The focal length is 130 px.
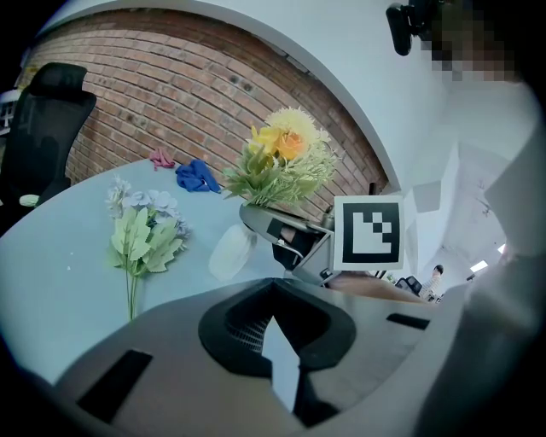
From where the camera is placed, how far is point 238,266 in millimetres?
213

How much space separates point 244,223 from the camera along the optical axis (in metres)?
0.184

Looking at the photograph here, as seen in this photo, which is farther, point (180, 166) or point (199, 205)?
point (180, 166)

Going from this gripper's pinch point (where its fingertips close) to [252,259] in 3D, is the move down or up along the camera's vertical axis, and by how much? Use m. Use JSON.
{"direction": "down", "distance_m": 0.063}

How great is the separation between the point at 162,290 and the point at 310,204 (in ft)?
2.417

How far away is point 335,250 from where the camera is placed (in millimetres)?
100

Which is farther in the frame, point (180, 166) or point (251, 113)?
point (251, 113)

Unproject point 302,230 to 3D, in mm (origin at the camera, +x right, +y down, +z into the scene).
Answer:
(32, 16, 131)

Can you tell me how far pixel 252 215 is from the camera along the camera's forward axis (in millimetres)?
168

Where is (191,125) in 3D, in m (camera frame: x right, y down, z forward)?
(-0.341, -0.390, 0.431)

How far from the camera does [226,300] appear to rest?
67 millimetres

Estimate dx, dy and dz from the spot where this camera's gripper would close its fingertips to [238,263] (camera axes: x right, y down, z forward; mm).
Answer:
(-64, 28, 98)

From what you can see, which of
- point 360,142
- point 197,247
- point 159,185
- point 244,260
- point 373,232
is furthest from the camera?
point 360,142

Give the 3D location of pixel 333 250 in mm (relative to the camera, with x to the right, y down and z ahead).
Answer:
(53, 30, 101)

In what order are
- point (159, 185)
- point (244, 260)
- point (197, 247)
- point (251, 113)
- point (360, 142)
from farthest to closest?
1. point (360, 142)
2. point (251, 113)
3. point (159, 185)
4. point (197, 247)
5. point (244, 260)

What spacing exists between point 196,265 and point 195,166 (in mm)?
389

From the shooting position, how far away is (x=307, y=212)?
29.98 inches

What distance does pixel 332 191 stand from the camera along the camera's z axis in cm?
72.5

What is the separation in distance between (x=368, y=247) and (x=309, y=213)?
27.52 inches

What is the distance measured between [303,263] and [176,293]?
19.4 centimetres

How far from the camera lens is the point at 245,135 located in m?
0.503

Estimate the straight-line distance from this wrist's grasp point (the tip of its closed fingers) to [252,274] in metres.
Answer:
0.199

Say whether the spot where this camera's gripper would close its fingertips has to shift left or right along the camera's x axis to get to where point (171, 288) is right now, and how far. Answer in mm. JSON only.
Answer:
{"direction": "left", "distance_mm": 162}

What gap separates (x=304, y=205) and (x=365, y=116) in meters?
0.550

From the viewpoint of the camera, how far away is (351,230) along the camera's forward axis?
0.097 m

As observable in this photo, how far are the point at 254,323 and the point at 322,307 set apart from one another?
0.052 meters

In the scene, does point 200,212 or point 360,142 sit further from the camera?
point 360,142
